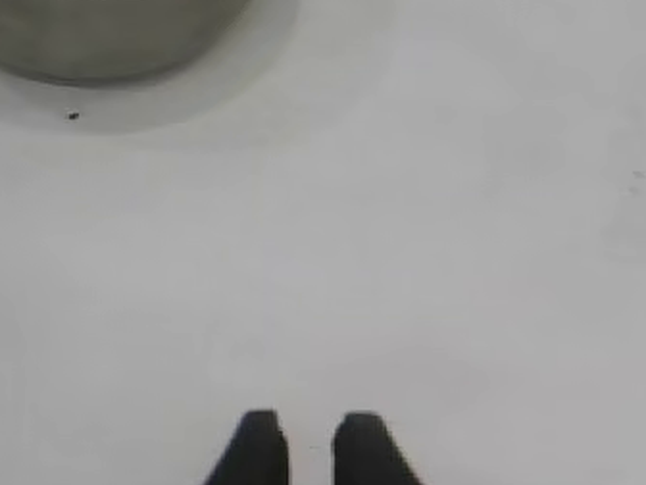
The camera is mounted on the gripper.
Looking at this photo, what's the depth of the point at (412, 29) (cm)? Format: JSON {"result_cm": 53.4}
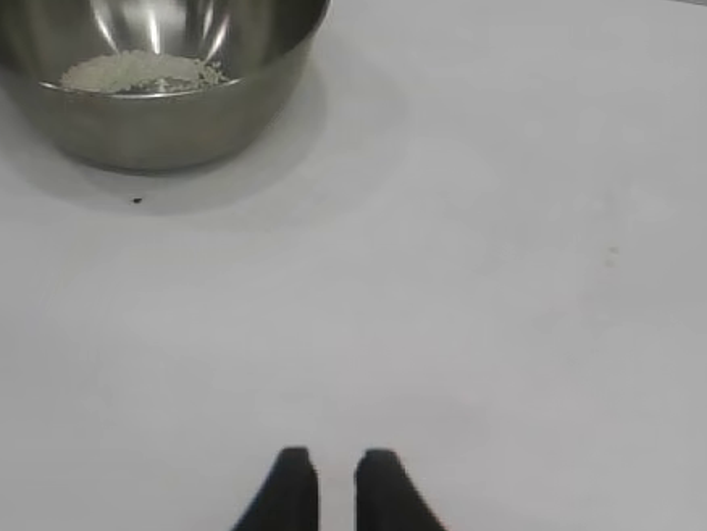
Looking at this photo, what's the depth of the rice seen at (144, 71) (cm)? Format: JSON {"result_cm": 55.3}
